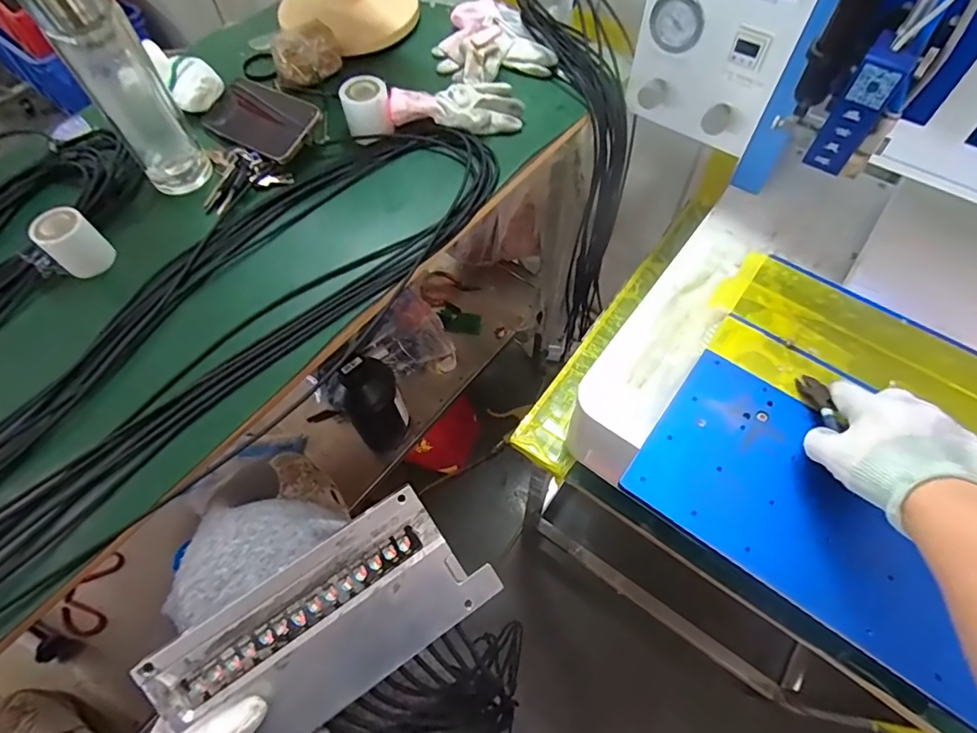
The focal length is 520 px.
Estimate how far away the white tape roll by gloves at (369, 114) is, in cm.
59.5
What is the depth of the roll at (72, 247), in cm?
51.1
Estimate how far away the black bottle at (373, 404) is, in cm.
80.3
